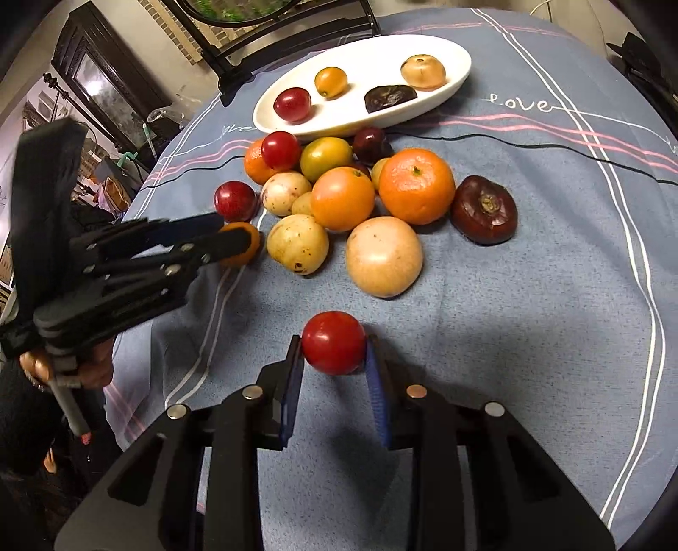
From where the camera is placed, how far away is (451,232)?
14.4cm

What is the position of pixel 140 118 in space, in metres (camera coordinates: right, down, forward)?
(-1.169, -0.953, 1.006)

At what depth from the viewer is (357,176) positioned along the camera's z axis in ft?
0.45

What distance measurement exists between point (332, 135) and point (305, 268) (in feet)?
0.37

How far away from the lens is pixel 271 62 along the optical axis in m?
0.42

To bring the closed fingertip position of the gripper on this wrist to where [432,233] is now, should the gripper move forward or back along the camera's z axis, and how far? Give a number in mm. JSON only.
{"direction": "forward", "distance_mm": 20}

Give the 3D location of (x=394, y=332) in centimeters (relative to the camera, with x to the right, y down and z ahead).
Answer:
(3.1, 3.0, 13.3)

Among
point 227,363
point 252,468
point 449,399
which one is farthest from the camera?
point 227,363

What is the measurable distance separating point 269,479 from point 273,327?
99 mm

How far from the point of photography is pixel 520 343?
102 millimetres

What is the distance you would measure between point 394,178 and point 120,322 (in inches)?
5.92

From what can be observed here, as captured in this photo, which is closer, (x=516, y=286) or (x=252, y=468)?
(x=252, y=468)

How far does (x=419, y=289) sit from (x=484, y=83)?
0.24 metres

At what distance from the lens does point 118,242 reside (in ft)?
0.42

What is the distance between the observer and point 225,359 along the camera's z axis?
168 millimetres

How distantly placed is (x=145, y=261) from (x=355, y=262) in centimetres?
10.8

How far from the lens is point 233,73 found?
422 millimetres

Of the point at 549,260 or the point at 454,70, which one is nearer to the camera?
the point at 549,260

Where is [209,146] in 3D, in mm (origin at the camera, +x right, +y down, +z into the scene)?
(-198, -204, 338)

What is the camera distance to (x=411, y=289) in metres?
0.14

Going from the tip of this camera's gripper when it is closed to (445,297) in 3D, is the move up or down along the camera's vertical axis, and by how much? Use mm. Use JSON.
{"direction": "up", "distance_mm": 25}

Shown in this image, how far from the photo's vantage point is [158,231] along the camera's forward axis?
152mm

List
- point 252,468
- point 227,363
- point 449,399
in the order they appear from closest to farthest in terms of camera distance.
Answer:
1. point 252,468
2. point 449,399
3. point 227,363

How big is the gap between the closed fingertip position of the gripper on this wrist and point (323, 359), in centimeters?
2.3

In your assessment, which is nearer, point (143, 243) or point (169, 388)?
point (143, 243)

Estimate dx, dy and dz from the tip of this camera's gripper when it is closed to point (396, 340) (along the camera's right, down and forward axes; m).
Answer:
(0.031, -0.003, 0.001)

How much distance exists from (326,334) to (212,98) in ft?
2.19
